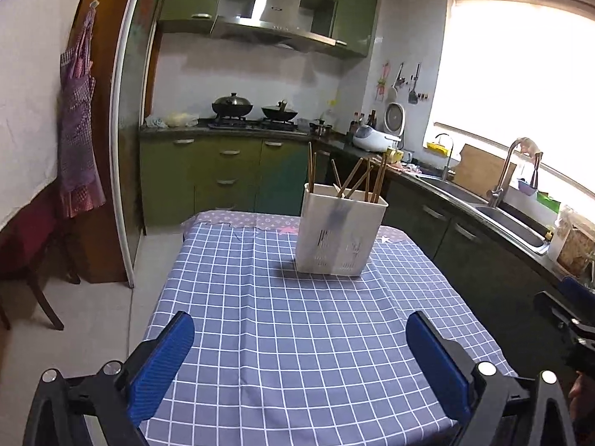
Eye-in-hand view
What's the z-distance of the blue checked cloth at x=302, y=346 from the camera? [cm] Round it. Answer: Roughly 34 cm.
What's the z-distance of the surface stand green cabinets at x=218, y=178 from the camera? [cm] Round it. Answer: Roughly 175 cm.
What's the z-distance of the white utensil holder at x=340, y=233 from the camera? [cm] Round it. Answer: Roughly 45 cm.
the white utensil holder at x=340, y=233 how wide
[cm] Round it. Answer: Roughly 14 cm.
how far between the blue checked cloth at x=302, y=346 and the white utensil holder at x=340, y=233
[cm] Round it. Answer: Roughly 20 cm.
